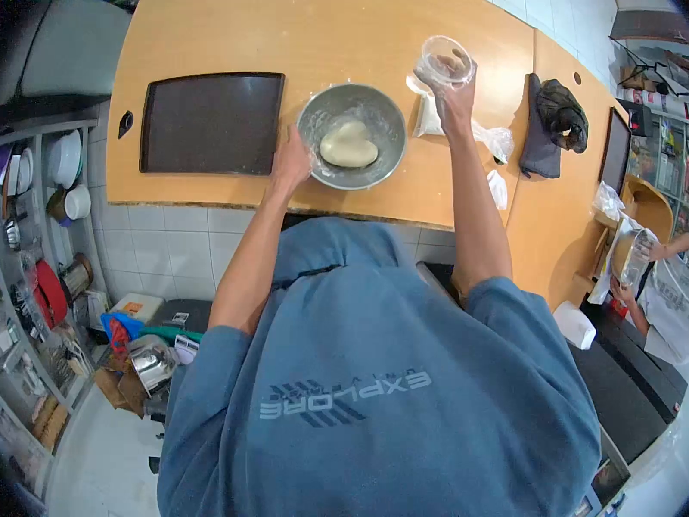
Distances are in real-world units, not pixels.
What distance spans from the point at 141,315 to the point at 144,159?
1097 mm

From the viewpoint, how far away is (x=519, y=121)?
531mm

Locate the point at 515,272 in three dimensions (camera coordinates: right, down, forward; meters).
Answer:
(0.594, 0.049, 0.781)

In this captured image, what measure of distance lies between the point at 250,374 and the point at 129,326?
1.335 metres

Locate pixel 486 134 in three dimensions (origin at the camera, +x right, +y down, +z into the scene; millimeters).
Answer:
(335, -299, 514)

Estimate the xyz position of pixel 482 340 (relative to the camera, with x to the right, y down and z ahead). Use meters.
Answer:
(0.140, 0.084, 0.234)

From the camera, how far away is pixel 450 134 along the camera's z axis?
36.5cm

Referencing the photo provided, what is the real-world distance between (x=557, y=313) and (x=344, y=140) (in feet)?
3.302

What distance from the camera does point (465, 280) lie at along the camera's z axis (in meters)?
0.342

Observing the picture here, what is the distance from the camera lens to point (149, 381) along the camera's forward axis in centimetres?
82.7

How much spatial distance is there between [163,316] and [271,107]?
4.449 feet

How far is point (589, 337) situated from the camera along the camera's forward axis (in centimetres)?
69.4

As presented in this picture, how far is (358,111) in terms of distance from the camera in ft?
1.704

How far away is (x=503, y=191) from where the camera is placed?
600mm

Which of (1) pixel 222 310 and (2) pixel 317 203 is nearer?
(1) pixel 222 310

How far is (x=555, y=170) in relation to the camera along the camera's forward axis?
579mm

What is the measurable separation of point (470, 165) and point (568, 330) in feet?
3.075

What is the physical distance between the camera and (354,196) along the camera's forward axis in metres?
0.611

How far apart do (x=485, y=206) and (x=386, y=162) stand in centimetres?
26.7
